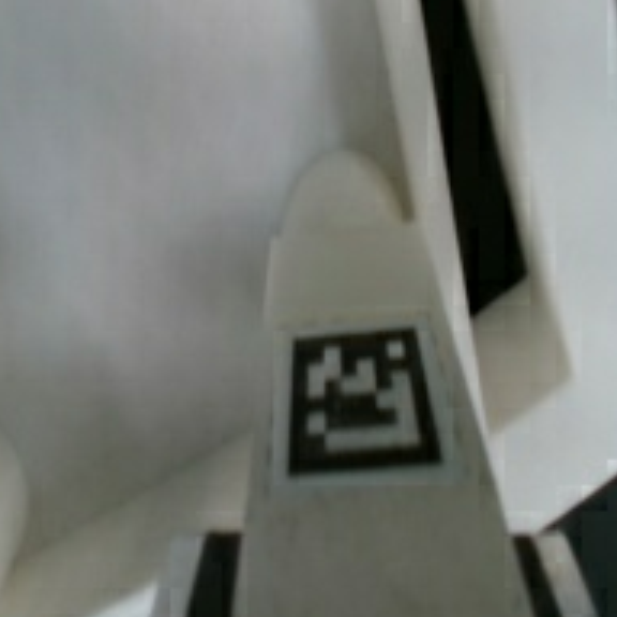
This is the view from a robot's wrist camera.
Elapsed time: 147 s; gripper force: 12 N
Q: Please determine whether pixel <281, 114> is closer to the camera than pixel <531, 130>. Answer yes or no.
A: no
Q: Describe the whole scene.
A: A pale piece with a rounded tip reaches up from the bottom of the view, carrying a square black-and-white coded marker. Around it are smooth whitish surfaces, with a dark narrow opening or panel at the upper right. The image is soft and blurry, with muted grey tones.
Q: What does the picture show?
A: A blurry close-up of a pale, round-tipped piece bearing a square black-and-white marker, against whitish surfaces.
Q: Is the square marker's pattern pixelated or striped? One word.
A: Pixelated
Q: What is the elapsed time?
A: The elapsed time is 147 s.
